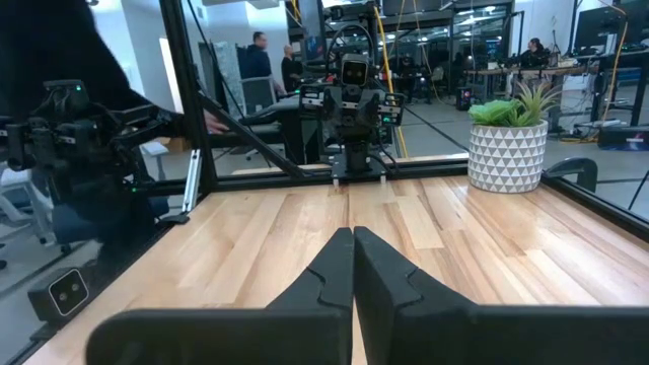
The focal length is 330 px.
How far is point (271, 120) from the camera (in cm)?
135.3
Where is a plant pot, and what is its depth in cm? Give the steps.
Position in the image: (505, 148)
Edge pixels: (508, 128), (508, 192)
Span in pixels = 192 − 128 = 64 px
True span ≈ 12.0 cm
Depth = focal length × true span / span in pixels = 330 × 12.0 / 64 = 61.9 cm
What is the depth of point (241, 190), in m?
0.80
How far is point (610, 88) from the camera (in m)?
3.97
